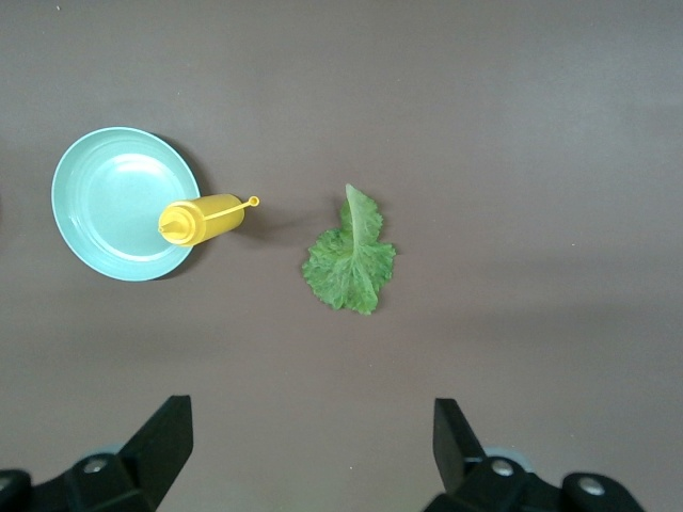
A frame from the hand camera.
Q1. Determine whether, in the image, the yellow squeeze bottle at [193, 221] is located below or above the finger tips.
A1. above

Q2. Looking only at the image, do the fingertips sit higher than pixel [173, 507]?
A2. yes

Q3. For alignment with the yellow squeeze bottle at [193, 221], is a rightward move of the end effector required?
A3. no

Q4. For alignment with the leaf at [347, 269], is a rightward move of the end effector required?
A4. yes

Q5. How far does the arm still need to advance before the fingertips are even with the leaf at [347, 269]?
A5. 386 millimetres

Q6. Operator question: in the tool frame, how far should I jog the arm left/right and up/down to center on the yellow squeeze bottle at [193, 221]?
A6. left by 134 millimetres, up by 67 millimetres

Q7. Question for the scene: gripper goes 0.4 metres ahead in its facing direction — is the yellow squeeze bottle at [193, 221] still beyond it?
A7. no

